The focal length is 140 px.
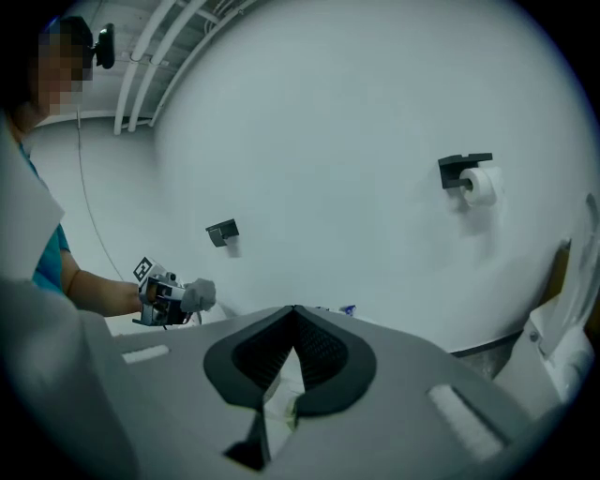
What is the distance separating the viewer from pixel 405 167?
382 mm

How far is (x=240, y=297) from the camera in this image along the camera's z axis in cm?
101.0

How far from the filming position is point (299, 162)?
53.1 centimetres

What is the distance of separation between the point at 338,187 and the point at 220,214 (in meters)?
0.712

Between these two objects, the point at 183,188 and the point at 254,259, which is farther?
the point at 183,188

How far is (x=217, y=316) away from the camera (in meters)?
0.898

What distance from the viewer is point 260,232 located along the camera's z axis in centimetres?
72.6

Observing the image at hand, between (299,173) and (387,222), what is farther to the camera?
(299,173)

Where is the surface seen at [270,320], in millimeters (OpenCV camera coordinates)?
(-19, 56, 86)

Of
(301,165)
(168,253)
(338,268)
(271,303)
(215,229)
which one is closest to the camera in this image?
(301,165)

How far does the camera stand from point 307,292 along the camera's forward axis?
714mm

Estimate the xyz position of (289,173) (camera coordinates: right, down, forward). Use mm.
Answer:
(-38, -263, 564)

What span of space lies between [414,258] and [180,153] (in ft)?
5.402

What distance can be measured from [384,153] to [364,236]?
310mm

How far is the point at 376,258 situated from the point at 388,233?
108 mm

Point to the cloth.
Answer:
[199, 293]

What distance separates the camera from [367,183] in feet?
1.486

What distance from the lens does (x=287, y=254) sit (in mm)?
693
